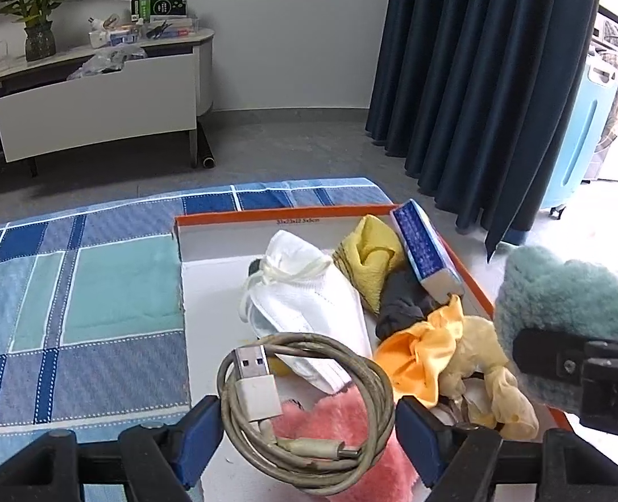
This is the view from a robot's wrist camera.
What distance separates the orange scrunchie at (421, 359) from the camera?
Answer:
23.6 cm
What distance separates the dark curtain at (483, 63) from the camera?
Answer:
102.8 cm
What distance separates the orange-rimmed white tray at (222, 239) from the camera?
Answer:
38.3 cm
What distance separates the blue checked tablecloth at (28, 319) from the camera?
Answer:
31.5 cm
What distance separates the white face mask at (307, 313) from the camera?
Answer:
25.5 cm
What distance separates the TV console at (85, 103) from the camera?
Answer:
103.3 cm
